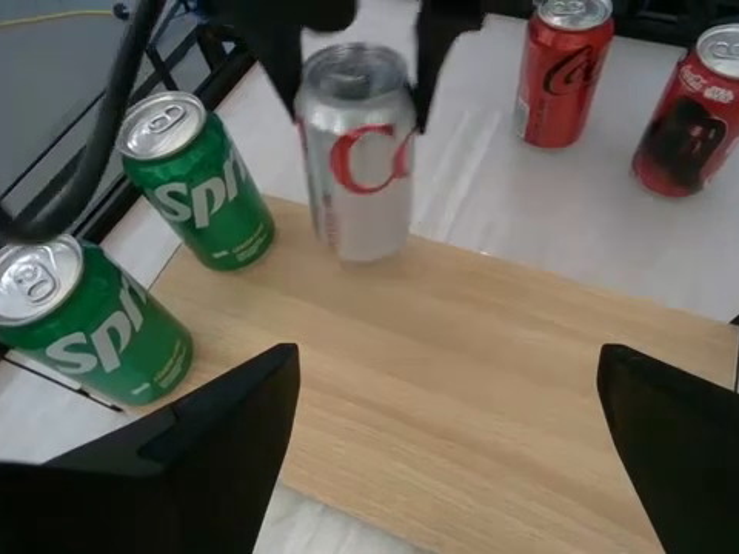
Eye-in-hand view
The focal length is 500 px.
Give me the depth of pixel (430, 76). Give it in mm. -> about 244 millimetres
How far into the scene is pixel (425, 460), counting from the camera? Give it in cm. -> about 29.8 centimetres
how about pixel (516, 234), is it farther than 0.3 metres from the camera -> yes
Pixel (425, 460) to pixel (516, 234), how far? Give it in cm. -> about 22.2 centimetres
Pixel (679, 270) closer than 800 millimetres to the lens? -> yes
